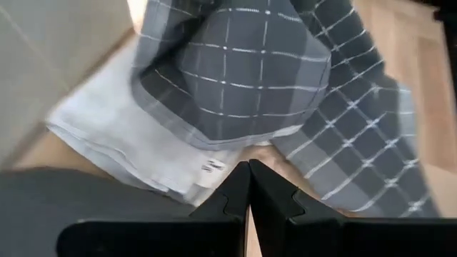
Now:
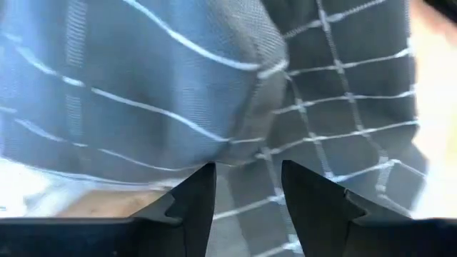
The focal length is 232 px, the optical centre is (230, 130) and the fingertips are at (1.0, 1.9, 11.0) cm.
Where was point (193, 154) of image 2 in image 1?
[302, 102]
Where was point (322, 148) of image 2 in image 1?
[341, 92]
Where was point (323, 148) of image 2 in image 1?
[341, 92]
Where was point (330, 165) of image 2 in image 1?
[348, 97]
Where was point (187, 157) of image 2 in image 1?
[300, 104]
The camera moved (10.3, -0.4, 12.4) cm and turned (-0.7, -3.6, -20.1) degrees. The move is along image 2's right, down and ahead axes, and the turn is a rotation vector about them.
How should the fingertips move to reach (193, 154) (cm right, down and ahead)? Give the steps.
Same point in image 1: (302, 102)
Lens distortion: small
Without the rotation = (302, 102) rotated by (0.7, 3.6, 20.1) degrees = (324, 128)
Disparity in x = 324 - 193 = 131 px
Pixels from centre = 324 - 230 = 94 px
Depth = (focal length · move right - pixels from centre · move ahead) / disparity = (232 · 10.3 - 94 · 12.4) / 131 = (2389.6 - 1165.6) / 131 = 1224 / 131 = 9.3 cm
Right of the camera = (x - centre x) · depth / focal length = (193 - 230) · 9.3 / 232 = -1.5 cm
Down from the camera = (y - centre y) · depth / focal length = (154 - 130) · 9.3 / 232 = 1.0 cm
Offset = (right, down, depth) - fingertips = (-1.5, 1.0, 9.3) - (1.0, 1.9, 11.0) = (-2.5, -0.9, -1.7) cm
Is that point where the fingertips would close? maybe
